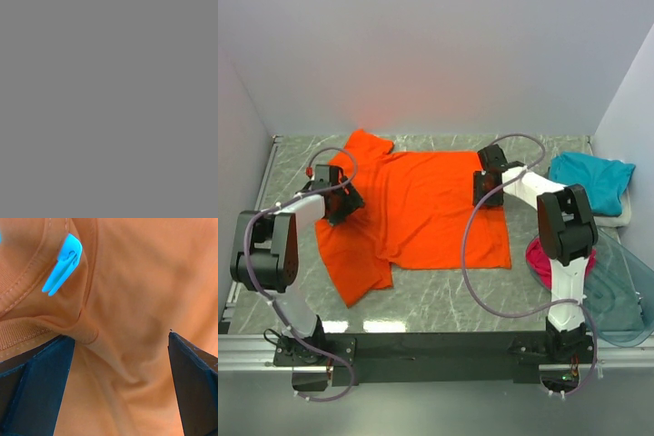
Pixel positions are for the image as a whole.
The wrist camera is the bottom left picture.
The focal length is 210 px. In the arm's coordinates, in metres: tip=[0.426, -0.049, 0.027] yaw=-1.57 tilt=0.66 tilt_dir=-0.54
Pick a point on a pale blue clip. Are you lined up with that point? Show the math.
Pale blue clip: at (63, 263)
Going straight down, the gripper lands at: (117, 332)
Offset right in the image ≈ -0.035 m
Offset up in the image ≈ 0.052 m
Image right, in the arm's axes = (cos(yaw), sin(yaw)) = (cos(-1.57), sin(-1.57)) = (0.001, -1.000)
Image up, in the arm's axes = (-sin(yaw), cos(yaw)) = (1.000, 0.001)
Move = offset right · image right + offset up · image up = -0.035 · (0.001, -1.000) + 0.052 · (1.000, 0.001) = (0.052, 0.035) m
Goal = tip + move = (0.426, -0.049) + (0.052, 0.035) = (0.478, -0.014) m
Distance to move = √(0.052² + 0.035²) = 0.063 m
Lined up (within 0.02 m)? 0.063 ≥ 0.02, so no
